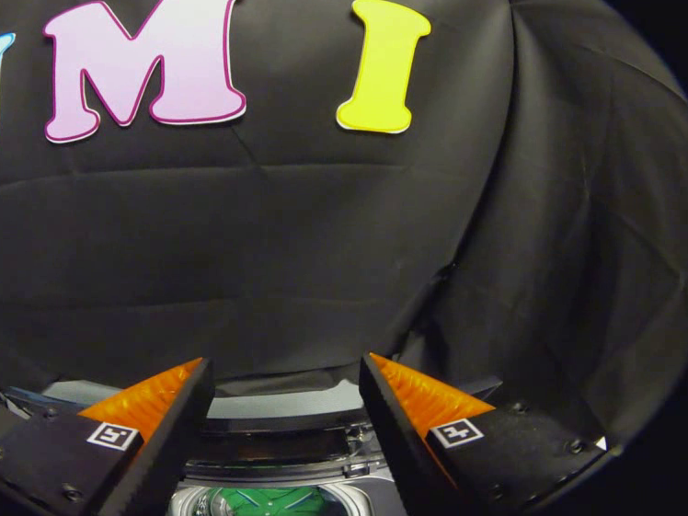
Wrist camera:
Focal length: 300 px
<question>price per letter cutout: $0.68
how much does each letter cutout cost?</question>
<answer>$0.68</answer>
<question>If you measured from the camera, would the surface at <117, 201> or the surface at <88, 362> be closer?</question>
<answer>surface at <117, 201></answer>
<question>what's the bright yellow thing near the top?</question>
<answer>it's a cutout of the letter i.</answer>
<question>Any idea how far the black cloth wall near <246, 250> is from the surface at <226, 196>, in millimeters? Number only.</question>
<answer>143</answer>
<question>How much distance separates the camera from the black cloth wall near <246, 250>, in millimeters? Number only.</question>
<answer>602</answer>
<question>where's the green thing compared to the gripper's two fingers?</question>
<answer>it's below and between the two fingers, inside the opening at the bottom.</answer>
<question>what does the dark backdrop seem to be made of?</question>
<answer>black fabric</answer>
